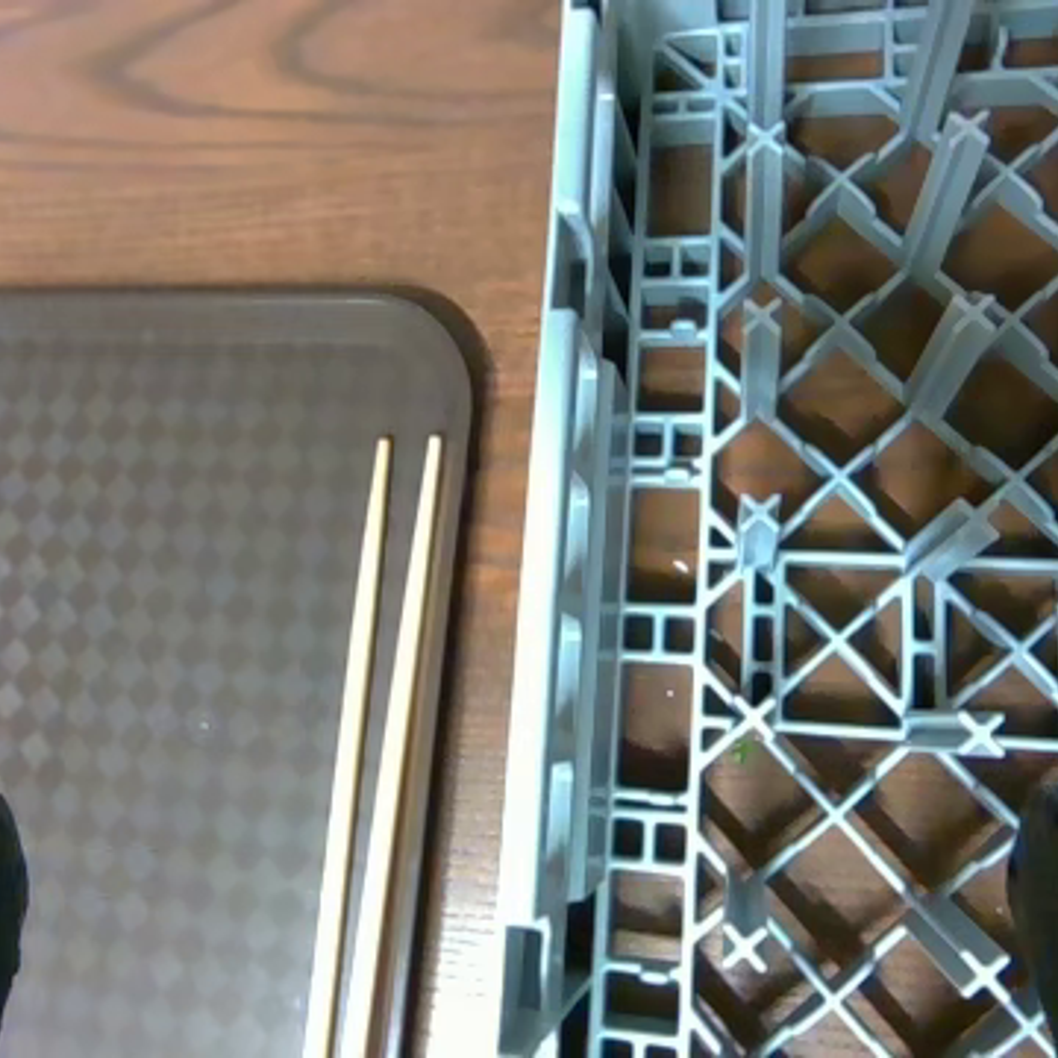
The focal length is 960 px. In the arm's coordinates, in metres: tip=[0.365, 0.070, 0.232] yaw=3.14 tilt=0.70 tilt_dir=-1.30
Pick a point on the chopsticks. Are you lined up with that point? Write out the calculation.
Chopsticks: pixel (389, 736)
Where the gripper would land, going straight down: (682, 794)
Gap right in the picture ~ -0.104 m
Gap up in the picture ~ 0.019 m
Picture right, in the arm's axes = (cos(yaw), sin(yaw)) = (cos(3.14), sin(3.14)) = (-1.000, 0.002)
Picture up, in the arm's axes = (-sin(yaw), cos(yaw)) = (-0.002, -1.000)
Move = gap right * picture right + gap up * picture up = -0.104 * (-1.000, 0.002) + 0.019 * (-0.002, -1.000) = (0.104, -0.019) m
Goal = tip + move = (0.365, 0.070) + (0.104, -0.019) = (0.469, 0.051) m
Distance to move = sqrt(0.104**2 + (-0.019)**2) = 0.106 m
Lined up (within 0.02 m)? 0.106 >= 0.02, so no
